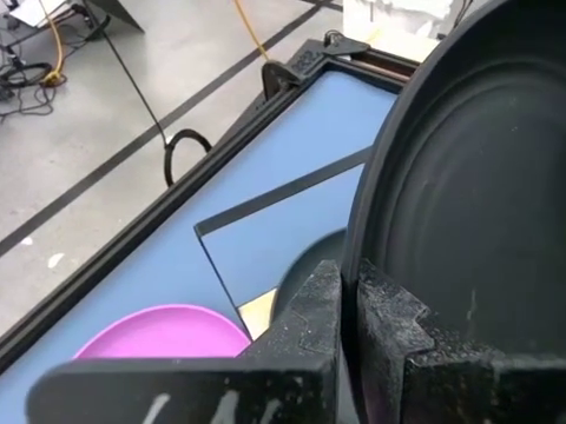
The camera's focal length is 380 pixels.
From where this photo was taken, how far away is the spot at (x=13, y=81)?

233.4 cm

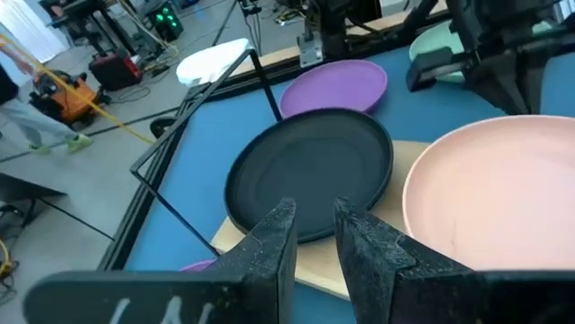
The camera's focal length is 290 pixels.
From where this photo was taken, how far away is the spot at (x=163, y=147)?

59.1 cm

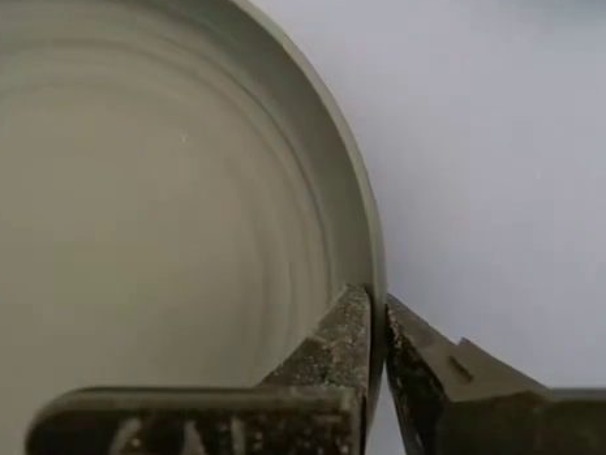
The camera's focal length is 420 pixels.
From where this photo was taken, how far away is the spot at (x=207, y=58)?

12.5 cm

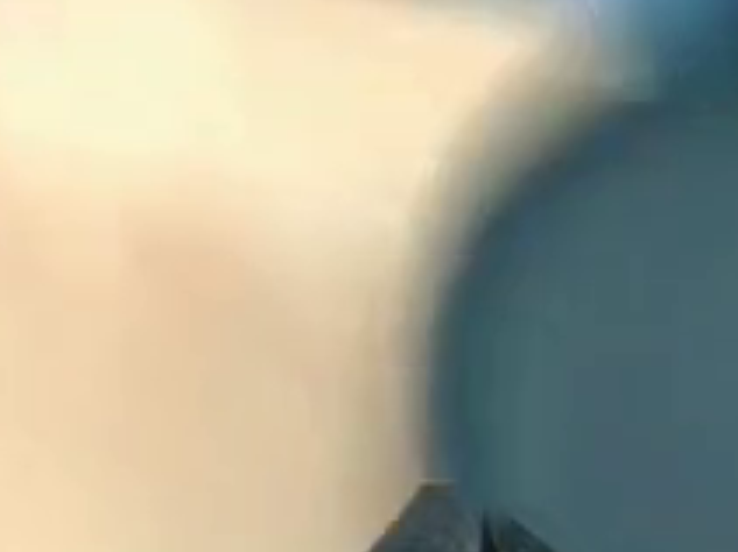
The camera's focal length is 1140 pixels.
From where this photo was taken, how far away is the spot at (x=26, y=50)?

26.4 cm

